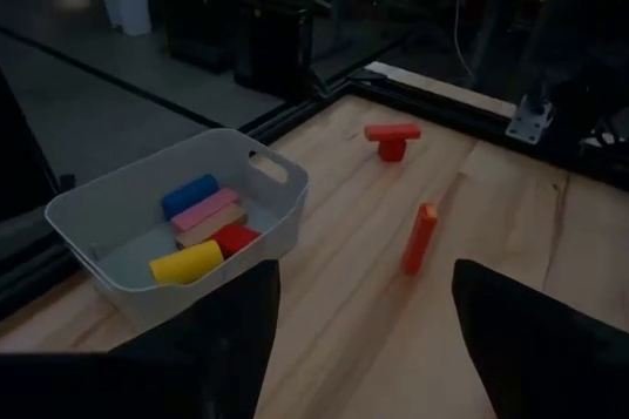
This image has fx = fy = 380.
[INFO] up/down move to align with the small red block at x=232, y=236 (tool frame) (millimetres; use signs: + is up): -90
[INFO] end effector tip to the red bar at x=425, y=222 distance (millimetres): 254
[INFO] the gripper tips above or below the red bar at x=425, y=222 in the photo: below
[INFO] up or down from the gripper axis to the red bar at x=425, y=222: down
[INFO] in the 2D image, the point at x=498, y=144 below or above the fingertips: above
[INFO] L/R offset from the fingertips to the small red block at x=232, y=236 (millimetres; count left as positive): 111
